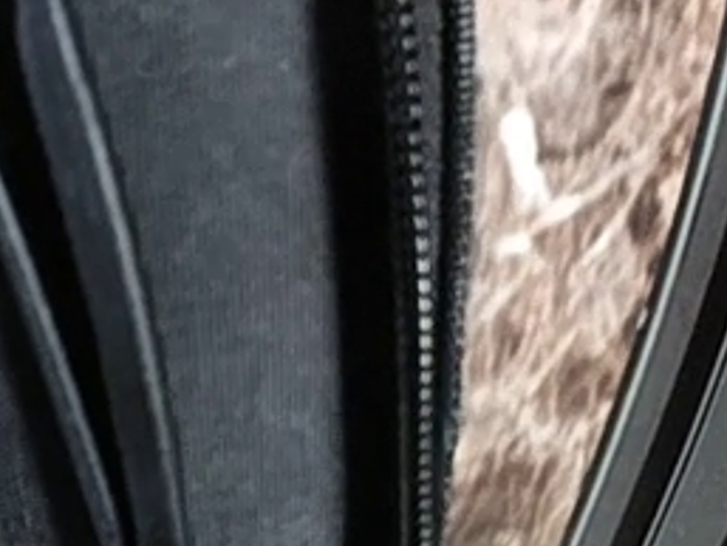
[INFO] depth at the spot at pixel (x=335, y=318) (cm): 9
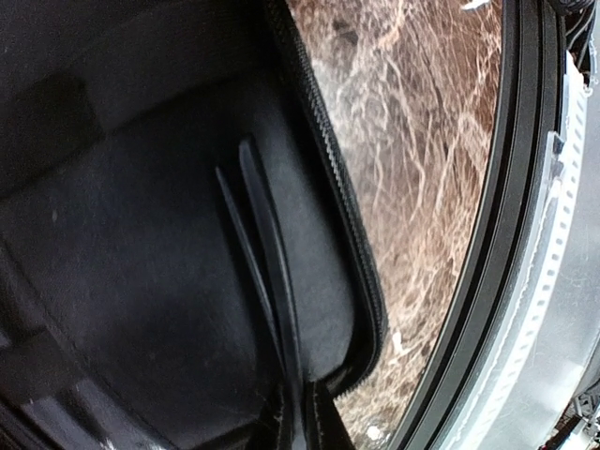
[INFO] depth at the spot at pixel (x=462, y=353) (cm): 14
